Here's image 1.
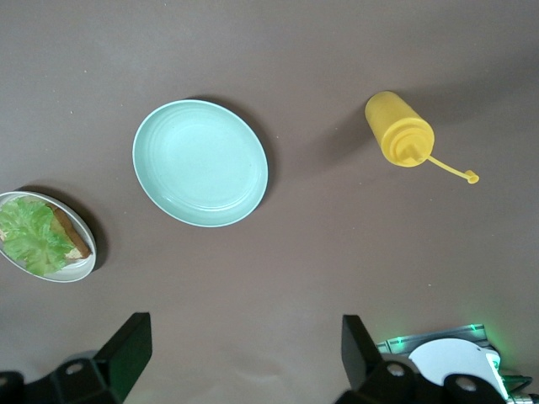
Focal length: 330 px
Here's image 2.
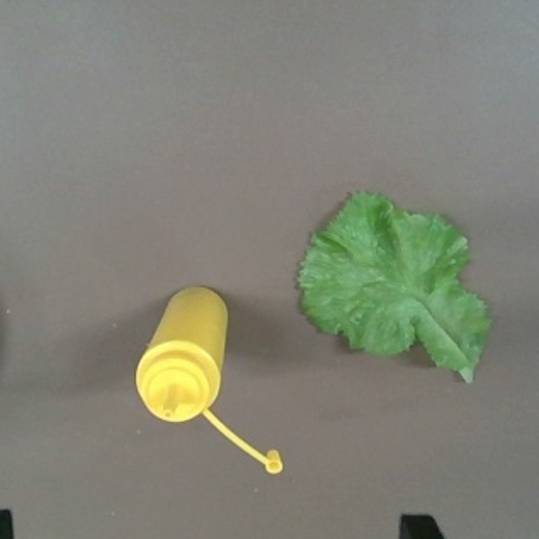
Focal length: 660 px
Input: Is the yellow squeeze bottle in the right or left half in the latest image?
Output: left
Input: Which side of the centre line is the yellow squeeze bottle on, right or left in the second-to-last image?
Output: right
